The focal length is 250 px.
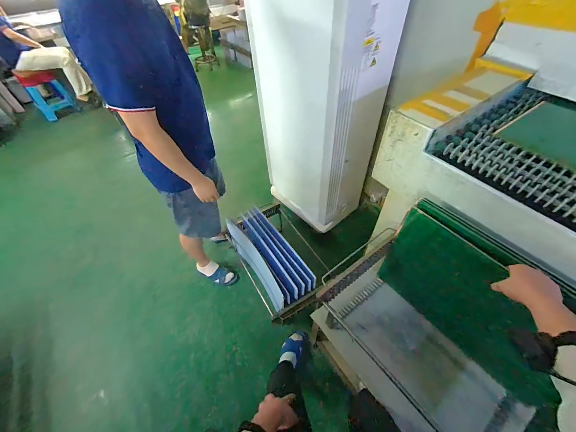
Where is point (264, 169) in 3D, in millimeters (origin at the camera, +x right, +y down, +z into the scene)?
(-193, -382, 2025)

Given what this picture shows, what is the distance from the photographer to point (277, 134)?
4.839 ft

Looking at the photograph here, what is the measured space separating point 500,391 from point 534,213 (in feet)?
1.86

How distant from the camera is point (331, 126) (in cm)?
108.9

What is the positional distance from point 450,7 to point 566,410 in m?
1.41

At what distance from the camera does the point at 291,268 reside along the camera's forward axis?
4.098ft

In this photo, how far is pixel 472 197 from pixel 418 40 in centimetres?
97.3

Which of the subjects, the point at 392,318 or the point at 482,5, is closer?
the point at 392,318

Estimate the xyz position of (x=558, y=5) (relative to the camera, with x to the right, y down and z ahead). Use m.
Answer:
(0.842, -0.656, 0.772)

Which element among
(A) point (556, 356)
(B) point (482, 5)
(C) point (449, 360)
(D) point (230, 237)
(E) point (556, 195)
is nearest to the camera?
(A) point (556, 356)

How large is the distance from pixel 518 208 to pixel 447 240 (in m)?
0.17

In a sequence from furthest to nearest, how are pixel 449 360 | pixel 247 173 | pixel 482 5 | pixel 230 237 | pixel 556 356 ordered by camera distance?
pixel 247 173
pixel 230 237
pixel 482 5
pixel 449 360
pixel 556 356

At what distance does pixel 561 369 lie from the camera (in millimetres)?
363

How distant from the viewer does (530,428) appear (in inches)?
27.27

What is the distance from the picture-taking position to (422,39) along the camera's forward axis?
3.902ft

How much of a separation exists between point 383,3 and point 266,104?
69.3cm

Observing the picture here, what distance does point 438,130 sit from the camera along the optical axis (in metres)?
0.71

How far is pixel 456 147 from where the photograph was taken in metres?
0.73

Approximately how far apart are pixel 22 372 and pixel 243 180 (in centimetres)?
157.2

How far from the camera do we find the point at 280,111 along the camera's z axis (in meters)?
1.33

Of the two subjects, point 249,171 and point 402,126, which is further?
point 249,171

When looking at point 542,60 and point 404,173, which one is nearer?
point 404,173

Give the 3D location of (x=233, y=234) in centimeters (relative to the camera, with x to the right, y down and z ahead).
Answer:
(-33.1, 11.0, 151.6)
